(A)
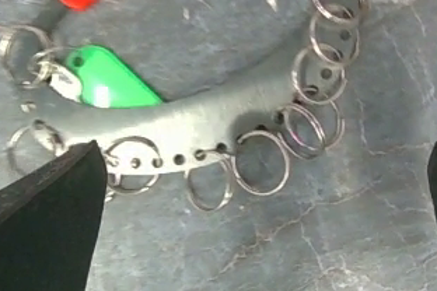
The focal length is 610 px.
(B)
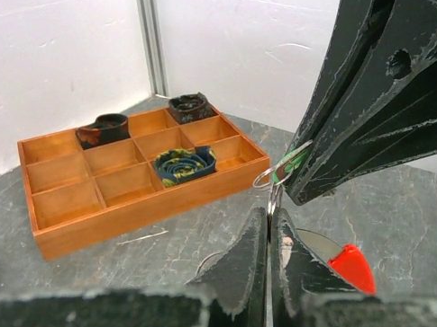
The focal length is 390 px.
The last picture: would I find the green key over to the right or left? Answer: right
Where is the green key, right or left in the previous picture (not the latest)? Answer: left
